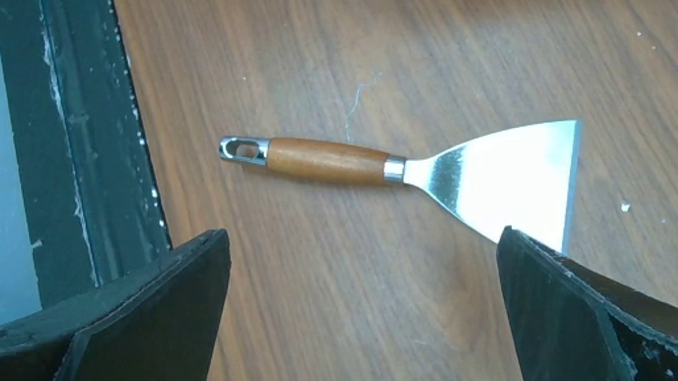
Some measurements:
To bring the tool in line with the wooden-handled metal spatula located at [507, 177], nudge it right.
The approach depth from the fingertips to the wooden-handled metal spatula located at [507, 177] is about 11.8 centimetres.
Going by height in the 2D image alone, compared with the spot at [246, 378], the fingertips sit higher.
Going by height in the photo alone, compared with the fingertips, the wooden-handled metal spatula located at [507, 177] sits higher.
